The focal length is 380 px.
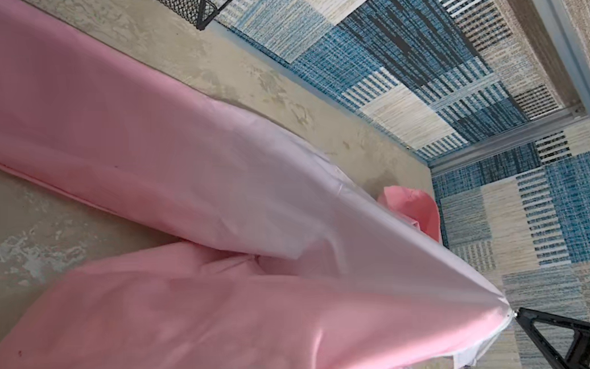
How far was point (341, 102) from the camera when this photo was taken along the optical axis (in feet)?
2.69

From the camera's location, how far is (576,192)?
82.4 centimetres

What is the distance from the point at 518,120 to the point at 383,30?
0.46 metres

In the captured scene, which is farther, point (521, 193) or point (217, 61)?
point (521, 193)

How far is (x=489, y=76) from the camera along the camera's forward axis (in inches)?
30.26

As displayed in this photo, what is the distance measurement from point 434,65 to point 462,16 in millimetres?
113

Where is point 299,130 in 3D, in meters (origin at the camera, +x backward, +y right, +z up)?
(-0.661, 0.007, 0.087)

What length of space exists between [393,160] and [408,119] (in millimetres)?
95

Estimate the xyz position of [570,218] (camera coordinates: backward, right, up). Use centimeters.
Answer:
(-82.1, 59.7, -6.9)

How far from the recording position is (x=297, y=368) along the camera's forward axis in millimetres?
90

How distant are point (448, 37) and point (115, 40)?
53.9 centimetres

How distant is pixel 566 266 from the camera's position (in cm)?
80.4

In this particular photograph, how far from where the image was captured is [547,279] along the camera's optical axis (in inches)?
32.41

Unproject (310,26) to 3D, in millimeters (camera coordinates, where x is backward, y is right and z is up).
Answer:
(-642, 25, 247)

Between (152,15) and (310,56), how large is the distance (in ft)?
0.95

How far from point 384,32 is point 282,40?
0.18 m

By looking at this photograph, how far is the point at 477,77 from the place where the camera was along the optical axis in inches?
30.43

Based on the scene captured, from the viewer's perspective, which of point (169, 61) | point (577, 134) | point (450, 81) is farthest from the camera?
point (577, 134)

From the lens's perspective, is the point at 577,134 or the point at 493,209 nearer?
the point at 577,134

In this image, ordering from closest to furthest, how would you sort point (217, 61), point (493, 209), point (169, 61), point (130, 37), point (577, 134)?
point (130, 37), point (169, 61), point (217, 61), point (577, 134), point (493, 209)

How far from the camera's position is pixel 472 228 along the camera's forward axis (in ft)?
3.20

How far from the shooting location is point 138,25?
19.17 inches
